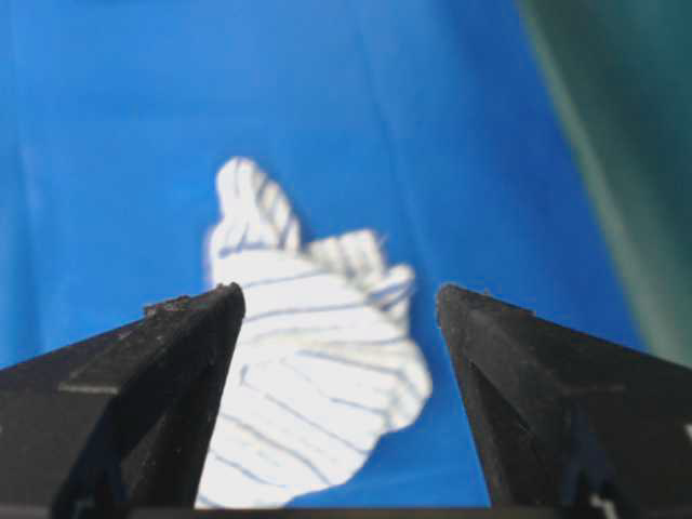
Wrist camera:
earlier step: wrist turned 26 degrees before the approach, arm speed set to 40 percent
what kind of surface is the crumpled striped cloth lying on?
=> it's lying on a blue surface that looks like it's covered in fabric.
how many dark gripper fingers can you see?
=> there are two dark gripper fingers in view.
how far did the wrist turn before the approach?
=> 26 degrees
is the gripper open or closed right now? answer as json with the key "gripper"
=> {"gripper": "open"}
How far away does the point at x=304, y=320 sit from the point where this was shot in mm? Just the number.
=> 493
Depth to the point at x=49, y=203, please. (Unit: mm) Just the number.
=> 510
